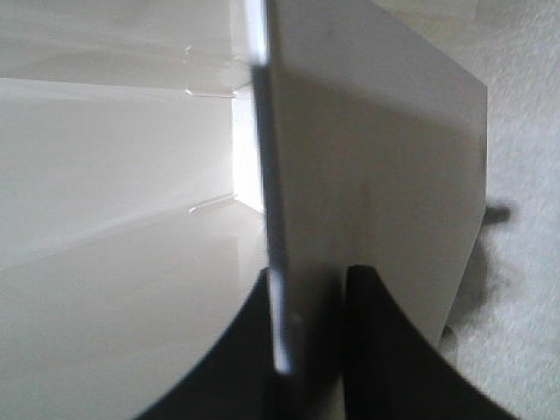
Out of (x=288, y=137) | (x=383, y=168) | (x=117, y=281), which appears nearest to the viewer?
(x=288, y=137)

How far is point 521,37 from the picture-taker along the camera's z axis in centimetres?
67.0

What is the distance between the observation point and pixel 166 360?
1.105 ft

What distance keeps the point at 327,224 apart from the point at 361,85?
0.164ft

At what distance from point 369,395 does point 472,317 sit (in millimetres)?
684

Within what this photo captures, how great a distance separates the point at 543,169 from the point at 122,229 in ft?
1.578

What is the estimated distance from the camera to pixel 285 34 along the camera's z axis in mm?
89

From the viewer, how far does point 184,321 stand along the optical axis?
39.7 centimetres

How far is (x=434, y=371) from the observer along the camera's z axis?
0.081 meters

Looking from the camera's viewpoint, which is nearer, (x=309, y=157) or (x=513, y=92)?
(x=309, y=157)

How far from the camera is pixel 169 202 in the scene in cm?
74.5

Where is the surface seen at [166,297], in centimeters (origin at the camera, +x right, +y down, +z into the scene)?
(-8.3, 6.4, 45.2)

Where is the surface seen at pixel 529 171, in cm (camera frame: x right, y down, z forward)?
(29.6, -4.5, 69.1)

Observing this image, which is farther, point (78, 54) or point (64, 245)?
point (64, 245)

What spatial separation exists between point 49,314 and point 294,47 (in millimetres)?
347

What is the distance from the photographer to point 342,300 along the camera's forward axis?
125 mm

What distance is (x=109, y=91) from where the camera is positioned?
583 millimetres

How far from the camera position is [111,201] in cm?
60.8

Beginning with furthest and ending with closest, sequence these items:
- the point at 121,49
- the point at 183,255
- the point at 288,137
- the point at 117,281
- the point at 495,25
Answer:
the point at 495,25 > the point at 183,255 > the point at 117,281 > the point at 121,49 > the point at 288,137

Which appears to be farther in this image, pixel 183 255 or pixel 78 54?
pixel 183 255

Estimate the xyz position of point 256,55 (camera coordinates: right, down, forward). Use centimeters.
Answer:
(-0.3, -2.2, 8.3)

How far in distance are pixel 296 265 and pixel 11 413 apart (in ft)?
0.798

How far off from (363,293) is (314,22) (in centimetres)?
4.8
